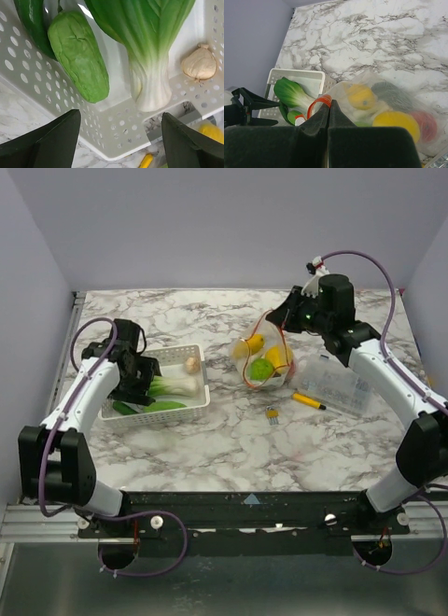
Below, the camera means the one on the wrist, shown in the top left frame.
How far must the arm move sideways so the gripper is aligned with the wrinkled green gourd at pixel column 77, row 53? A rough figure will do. 4 centimeters to the left
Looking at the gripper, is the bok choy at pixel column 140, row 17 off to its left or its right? right
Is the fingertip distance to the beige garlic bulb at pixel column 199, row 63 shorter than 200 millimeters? yes
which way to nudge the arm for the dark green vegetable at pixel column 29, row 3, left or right left
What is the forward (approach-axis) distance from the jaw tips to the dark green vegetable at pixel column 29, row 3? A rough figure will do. 6 centimeters
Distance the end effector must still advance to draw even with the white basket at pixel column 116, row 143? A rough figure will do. 4 centimeters
